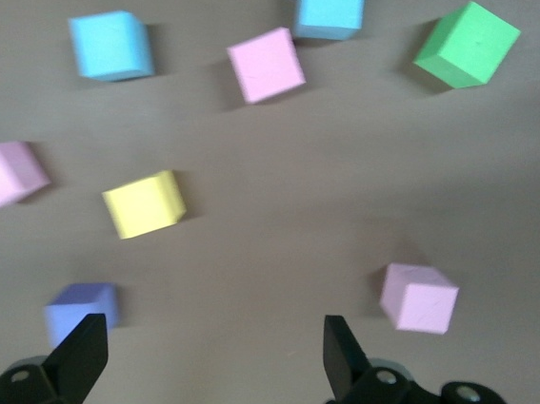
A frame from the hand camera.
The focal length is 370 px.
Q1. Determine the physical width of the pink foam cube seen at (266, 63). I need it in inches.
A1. 2.6 inches

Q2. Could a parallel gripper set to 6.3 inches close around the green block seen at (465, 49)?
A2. Yep

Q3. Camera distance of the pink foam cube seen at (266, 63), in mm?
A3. 392 millimeters

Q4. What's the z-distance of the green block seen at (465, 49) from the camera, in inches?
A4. 15.1 inches

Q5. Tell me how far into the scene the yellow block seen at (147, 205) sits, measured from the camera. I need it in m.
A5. 0.427 meters

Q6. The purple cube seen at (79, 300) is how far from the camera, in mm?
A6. 470 millimeters

